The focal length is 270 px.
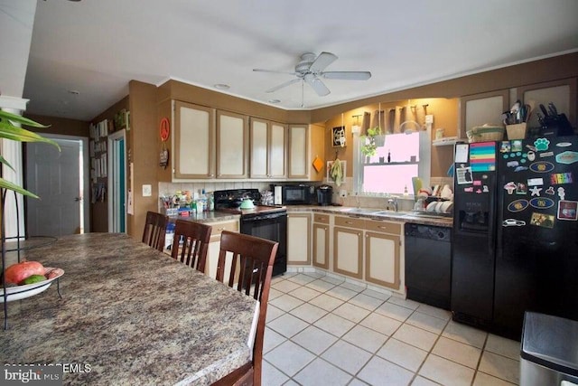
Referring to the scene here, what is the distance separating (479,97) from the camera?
9.30ft

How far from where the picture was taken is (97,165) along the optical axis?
456cm

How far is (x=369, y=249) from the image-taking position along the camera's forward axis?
10.8 feet

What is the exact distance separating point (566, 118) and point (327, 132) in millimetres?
2806

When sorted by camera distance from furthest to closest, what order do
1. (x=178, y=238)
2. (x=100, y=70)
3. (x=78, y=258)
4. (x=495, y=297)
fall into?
(x=100, y=70), (x=495, y=297), (x=178, y=238), (x=78, y=258)

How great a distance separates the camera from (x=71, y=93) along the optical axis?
350cm

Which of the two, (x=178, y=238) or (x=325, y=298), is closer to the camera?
(x=178, y=238)

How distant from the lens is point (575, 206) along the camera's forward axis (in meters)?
2.02

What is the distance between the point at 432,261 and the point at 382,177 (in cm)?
142

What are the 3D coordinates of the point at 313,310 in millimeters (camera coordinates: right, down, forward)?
(250, 1183, 2762)

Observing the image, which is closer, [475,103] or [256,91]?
[475,103]

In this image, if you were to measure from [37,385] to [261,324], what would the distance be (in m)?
0.66

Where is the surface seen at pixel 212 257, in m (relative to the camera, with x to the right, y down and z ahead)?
(-0.84, 0.71, 3.03)

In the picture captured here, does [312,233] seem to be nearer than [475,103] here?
No

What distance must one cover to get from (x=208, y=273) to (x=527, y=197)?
3.02m

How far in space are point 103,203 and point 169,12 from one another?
144 inches

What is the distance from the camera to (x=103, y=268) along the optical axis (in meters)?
1.27

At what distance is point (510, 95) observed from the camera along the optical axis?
2670mm

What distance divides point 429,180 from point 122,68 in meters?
3.63

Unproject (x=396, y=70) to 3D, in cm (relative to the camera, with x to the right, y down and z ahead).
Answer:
(112, -128, 287)

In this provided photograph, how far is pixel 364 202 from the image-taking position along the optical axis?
158 inches

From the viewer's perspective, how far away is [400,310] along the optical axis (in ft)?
9.16

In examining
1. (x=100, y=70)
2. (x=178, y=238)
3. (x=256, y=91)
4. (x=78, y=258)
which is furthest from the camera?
(x=256, y=91)
